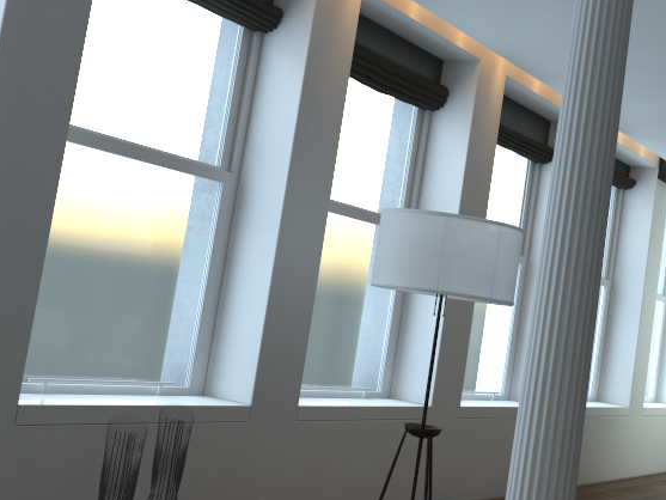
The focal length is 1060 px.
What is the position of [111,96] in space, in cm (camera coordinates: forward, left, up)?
(499, 103, 72)

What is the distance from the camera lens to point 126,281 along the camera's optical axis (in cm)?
513

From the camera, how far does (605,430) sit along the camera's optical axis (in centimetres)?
955

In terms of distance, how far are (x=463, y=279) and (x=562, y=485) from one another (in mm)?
2131

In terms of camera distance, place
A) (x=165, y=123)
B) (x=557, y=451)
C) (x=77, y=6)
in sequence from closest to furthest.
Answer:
(x=557, y=451) → (x=77, y=6) → (x=165, y=123)

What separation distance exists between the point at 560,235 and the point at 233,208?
316cm

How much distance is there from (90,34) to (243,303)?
1.58 meters

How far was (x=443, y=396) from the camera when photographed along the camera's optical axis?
7.05 m

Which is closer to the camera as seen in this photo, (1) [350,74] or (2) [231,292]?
(2) [231,292]

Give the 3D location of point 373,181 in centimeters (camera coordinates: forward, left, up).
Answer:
(681, -26, 44)

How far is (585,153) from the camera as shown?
9.00ft

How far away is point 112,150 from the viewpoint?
4970mm

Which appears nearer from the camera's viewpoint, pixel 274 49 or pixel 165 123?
pixel 165 123

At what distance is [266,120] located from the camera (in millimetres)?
5642

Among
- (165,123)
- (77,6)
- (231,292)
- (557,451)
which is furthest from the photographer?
(231,292)

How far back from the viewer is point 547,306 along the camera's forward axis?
275 centimetres

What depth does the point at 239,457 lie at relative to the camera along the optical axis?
5.42 meters

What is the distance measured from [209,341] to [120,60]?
5.08 ft

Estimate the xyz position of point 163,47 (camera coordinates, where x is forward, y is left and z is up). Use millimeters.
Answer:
(5212, 831, 995)

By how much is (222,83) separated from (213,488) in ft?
6.75

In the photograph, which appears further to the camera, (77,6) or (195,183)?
(195,183)

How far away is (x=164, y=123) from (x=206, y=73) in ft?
1.29

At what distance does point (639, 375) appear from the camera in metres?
10.2
